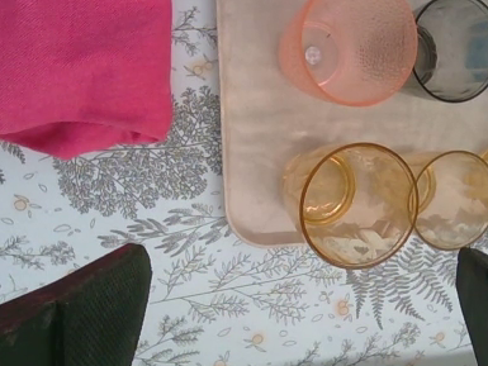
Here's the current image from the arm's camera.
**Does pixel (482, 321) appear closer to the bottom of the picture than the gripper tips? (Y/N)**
Y

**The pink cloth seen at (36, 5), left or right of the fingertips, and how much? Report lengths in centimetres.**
left by 15.5 centimetres

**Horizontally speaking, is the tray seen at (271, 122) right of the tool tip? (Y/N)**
N

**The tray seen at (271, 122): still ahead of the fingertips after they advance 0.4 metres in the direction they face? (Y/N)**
N

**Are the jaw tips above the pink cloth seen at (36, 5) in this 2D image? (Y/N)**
N

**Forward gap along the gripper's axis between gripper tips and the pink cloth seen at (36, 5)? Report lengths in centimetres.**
18.3 centimetres

